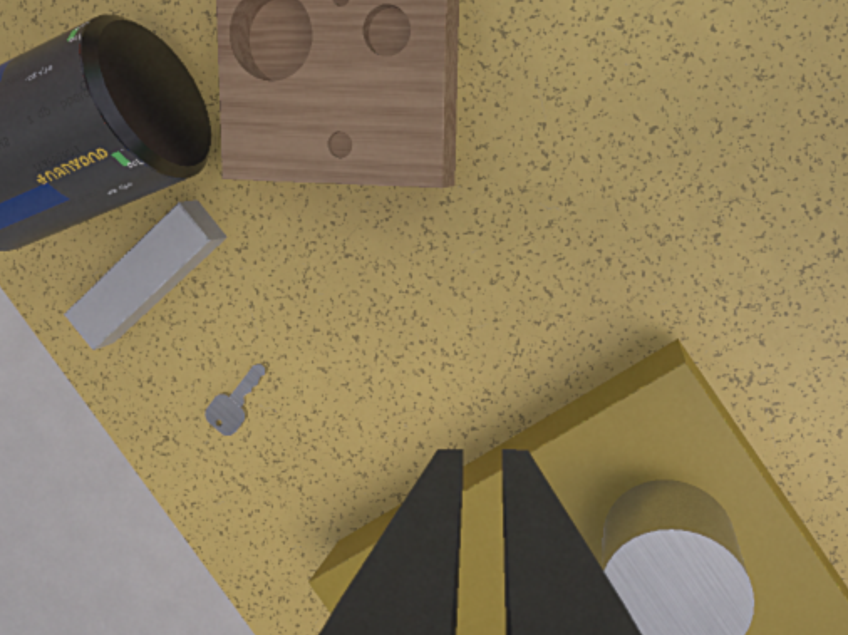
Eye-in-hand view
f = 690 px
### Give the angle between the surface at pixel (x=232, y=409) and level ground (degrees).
2

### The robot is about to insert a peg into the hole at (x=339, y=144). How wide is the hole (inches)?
0.5

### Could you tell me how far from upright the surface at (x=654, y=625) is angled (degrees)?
90

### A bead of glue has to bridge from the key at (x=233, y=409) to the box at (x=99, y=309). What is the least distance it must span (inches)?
2.3

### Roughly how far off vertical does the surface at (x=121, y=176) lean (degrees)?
33

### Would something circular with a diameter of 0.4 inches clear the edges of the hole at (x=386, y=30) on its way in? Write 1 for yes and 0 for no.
1

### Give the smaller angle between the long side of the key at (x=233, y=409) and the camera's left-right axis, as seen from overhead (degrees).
51

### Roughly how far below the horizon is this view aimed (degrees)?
69

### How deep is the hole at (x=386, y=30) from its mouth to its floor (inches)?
0.3

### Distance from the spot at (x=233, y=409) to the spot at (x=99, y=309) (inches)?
3.3

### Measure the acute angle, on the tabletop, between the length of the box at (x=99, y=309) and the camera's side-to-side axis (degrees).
41

